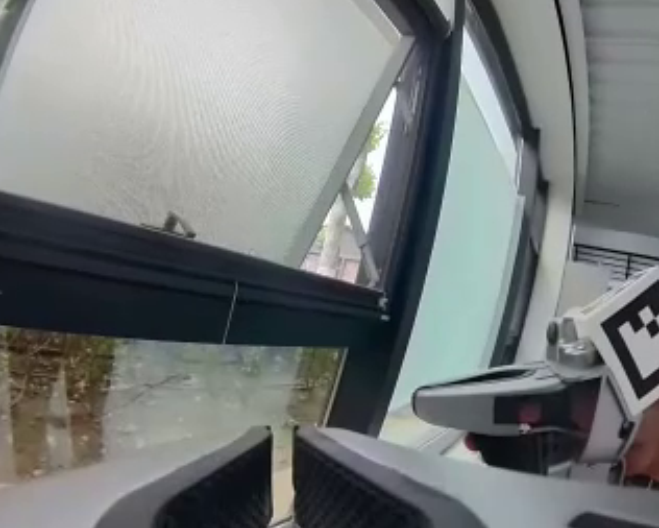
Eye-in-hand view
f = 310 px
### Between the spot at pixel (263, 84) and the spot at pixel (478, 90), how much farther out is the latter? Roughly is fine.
approx. 767 millimetres

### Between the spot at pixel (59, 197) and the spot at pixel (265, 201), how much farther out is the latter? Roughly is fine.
approx. 321 millimetres

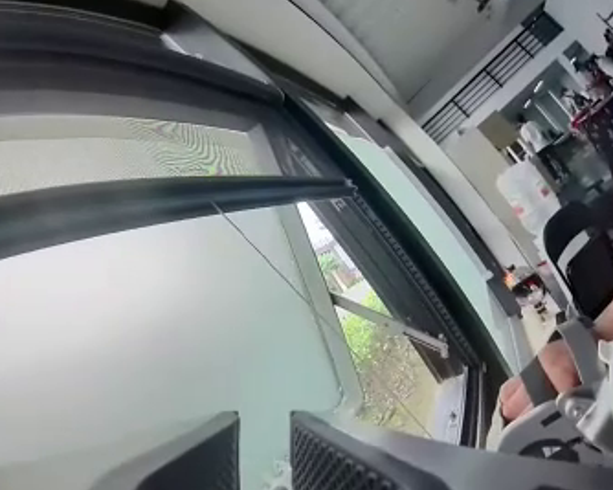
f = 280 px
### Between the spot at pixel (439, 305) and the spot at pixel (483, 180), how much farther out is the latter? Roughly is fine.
approx. 2133 millimetres

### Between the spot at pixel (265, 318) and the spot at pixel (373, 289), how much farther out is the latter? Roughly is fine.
approx. 119 millimetres

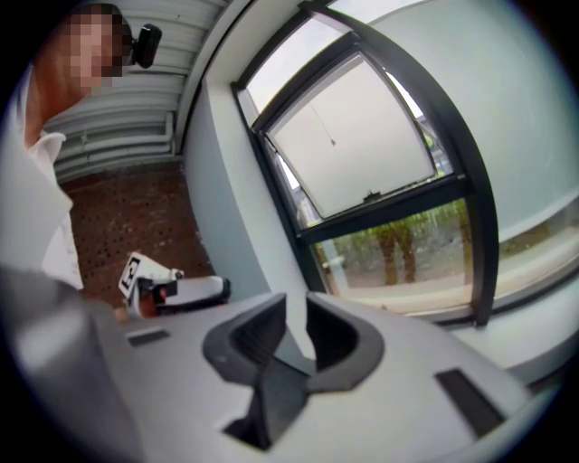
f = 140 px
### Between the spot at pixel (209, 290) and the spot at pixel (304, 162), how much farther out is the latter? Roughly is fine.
approx. 770 millimetres

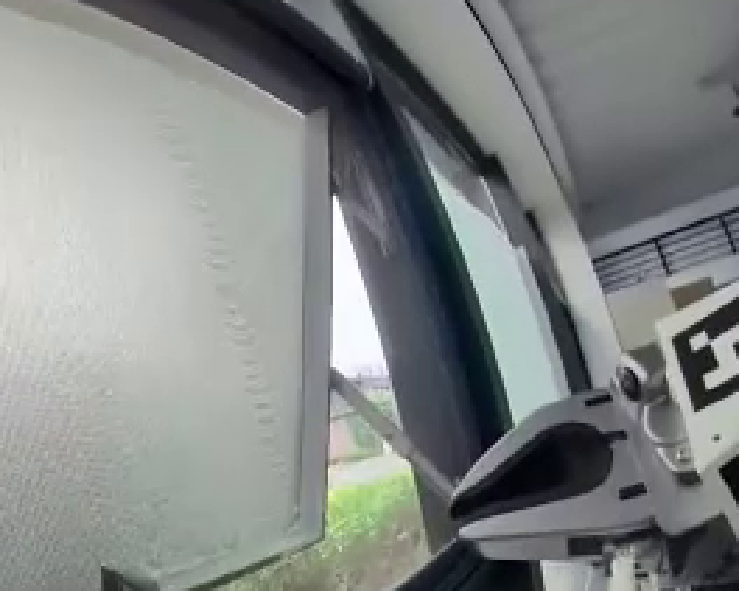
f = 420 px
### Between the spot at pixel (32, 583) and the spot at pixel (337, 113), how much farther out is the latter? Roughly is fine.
approx. 509 millimetres

